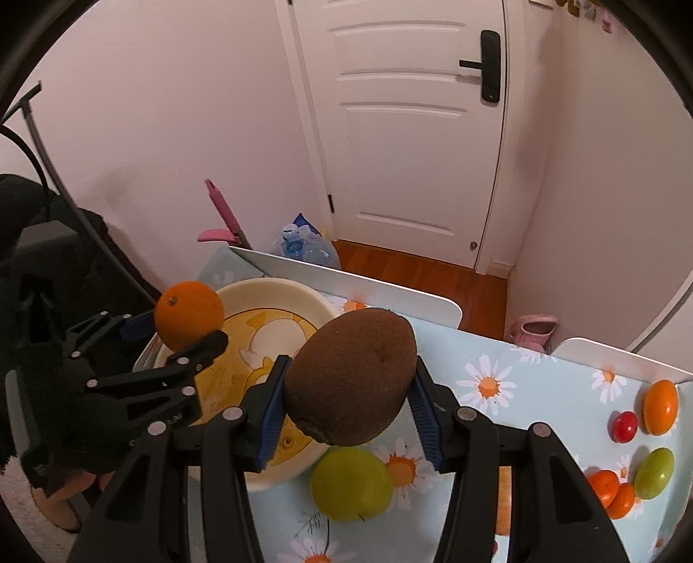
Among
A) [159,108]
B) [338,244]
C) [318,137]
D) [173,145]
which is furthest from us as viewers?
[338,244]

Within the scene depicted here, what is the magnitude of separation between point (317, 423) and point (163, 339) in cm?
14.5

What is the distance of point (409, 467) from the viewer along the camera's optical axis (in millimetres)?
166

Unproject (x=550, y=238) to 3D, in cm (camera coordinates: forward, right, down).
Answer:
(64.8, 64.2, -17.8)

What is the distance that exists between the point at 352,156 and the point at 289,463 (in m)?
1.136

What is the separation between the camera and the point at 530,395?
0.586 ft

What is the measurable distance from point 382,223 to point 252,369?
1.152m

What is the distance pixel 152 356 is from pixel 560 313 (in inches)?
30.63

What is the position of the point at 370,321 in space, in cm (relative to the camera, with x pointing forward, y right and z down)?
(10.6, 0.9, 1.1)

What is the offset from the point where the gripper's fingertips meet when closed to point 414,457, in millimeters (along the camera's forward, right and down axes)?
(41, 50, 87)

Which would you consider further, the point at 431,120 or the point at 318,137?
the point at 318,137

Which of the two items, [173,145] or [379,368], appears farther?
[173,145]

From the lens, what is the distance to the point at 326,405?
85 millimetres

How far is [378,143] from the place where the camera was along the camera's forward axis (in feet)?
3.096

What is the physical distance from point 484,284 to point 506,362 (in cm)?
112.1

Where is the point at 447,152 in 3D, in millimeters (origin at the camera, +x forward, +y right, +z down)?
(849, 376, -537)

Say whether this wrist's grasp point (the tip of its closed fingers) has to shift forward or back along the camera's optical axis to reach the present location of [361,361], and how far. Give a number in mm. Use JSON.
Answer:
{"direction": "back", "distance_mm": 38}

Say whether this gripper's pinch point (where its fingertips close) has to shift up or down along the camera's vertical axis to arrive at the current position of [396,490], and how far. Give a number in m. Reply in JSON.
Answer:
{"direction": "down", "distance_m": 0.108}

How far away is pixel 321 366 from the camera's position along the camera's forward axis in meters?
0.091

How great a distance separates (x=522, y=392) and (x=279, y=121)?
43.29 inches

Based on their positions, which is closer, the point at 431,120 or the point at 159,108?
the point at 159,108

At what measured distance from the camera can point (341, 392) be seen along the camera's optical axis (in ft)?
0.283

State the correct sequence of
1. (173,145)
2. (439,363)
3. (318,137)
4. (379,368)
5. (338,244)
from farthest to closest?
(338,244)
(318,137)
(173,145)
(439,363)
(379,368)

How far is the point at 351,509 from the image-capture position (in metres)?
0.120

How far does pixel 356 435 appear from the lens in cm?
8.7

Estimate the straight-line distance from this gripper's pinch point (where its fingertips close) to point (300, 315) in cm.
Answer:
13.3

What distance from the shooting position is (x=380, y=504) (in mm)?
124
